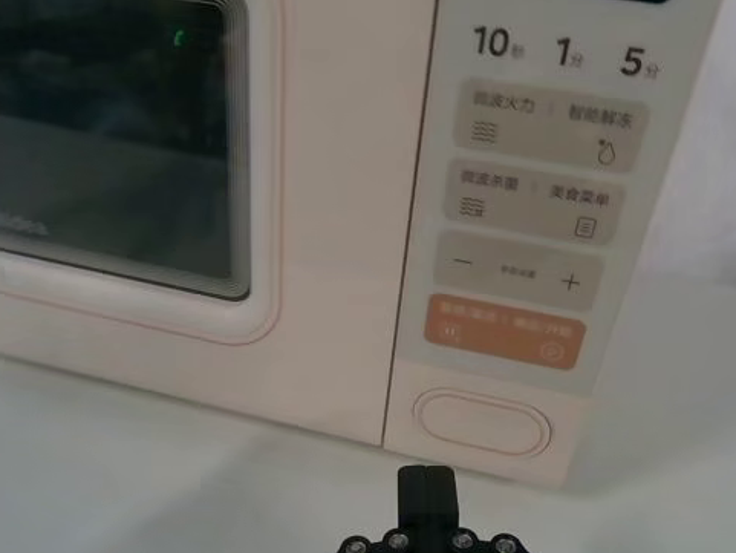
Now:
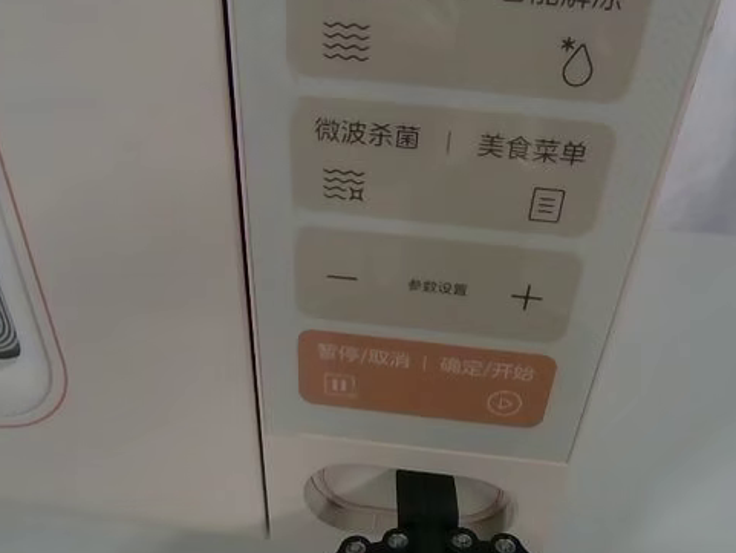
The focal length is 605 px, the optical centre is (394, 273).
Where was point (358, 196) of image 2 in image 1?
[480, 214]
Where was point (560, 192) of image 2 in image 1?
[593, 220]
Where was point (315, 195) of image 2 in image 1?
[455, 211]
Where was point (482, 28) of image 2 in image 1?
[557, 131]
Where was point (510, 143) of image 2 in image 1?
[567, 191]
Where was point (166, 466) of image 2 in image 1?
[323, 383]
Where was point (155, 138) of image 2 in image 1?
[370, 173]
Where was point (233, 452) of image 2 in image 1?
[371, 375]
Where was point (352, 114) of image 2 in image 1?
[483, 168]
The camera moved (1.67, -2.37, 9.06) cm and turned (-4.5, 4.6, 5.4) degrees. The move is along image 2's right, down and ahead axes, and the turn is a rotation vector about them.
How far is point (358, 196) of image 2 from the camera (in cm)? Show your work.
Same point in image 1: (480, 214)
Lens distortion: small
Corrected for the turn = (480, 214) rotated by (4.5, -4.6, -5.4) degrees = (423, 161)
Shift in x = 423 - 358 = 65 px
Pixels from centre = 423 - 394 = 29 px
Depth = (focal length · move right - pixels from centre · move ahead) / shift = (605 · 1.67 - 29 · 9.06) / 65 = (1010.35 - 262.74) / 65 = 747.61 / 65 = 11.5 cm
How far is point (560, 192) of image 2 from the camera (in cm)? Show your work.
Same point in image 1: (593, 220)
Lens distortion: small
Corrected for the turn = (593, 220) rotated by (4.5, -4.6, -5.4) degrees = (534, 157)
Shift in y = 157 - 192 = -35 px
Pixels from centre = 157 - 273 = -116 px
Depth = (focal length · move down - pixels from centre · move ahead) / shift = (605 · (-2.37) - (-116) · 9.06) / (-35) = (-1433.85 - (-1050.96)) / (-35) = -382.89 / (-35) = 10.9 cm
